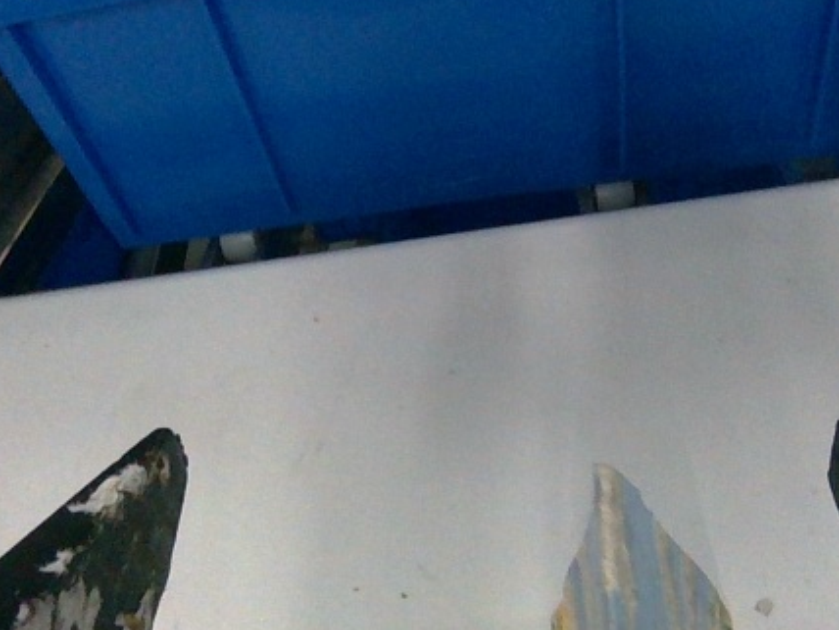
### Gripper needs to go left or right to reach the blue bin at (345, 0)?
left

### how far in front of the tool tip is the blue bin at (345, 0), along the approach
30.6 centimeters

